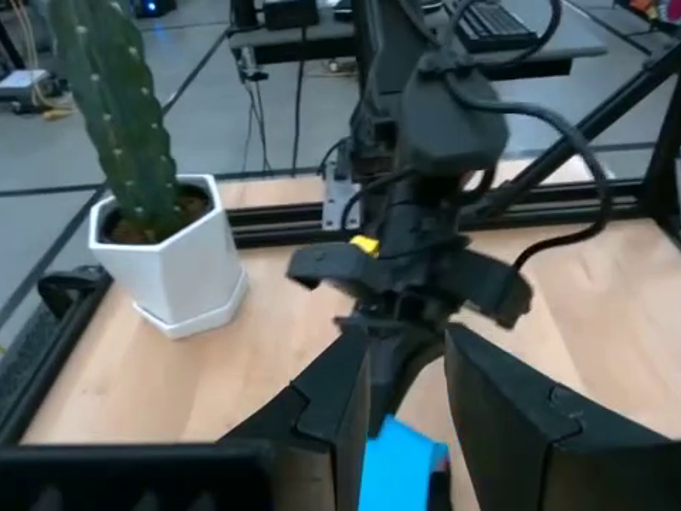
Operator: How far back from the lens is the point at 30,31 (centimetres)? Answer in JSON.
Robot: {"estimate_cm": 422.1}
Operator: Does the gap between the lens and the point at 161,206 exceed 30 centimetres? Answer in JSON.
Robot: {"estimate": true}
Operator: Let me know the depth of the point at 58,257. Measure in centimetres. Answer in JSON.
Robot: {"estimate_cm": 233.8}
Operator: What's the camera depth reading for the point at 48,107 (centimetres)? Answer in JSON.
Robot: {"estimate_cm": 398.1}
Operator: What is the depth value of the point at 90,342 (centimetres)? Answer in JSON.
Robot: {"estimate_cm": 55.3}
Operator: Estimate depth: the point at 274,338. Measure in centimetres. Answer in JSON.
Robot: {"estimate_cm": 52.7}
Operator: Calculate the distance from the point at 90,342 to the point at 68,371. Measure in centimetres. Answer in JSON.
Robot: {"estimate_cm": 4.1}
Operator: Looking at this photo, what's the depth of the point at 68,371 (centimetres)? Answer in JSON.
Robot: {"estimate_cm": 52.3}
